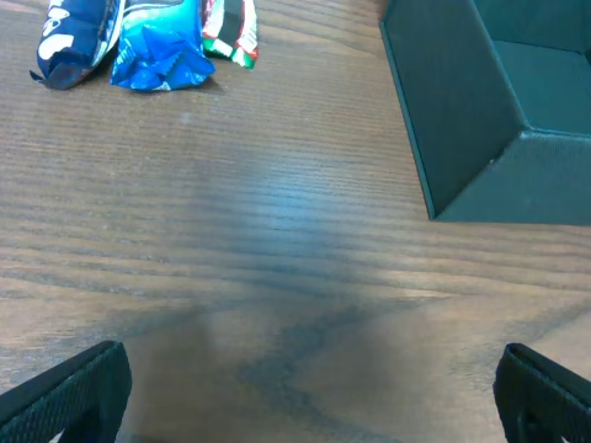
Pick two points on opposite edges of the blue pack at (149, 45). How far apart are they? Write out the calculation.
Physical span ≈ 4.1 cm
Edge pixels: (118, 45), (201, 45)
Span in pixels = 201 - 118 = 83 px
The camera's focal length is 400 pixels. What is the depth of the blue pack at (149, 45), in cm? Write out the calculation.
Distance = focal length · physical span / span in pixels = 400 · 4.1 / 83 = 19.8 cm
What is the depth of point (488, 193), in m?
0.209
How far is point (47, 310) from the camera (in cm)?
16.6
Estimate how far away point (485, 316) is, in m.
0.209
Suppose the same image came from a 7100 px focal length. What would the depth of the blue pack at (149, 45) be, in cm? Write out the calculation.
Distance = focal length · physical span / span in pixels = 7100 · 4.1 / 83 = 350.7 cm
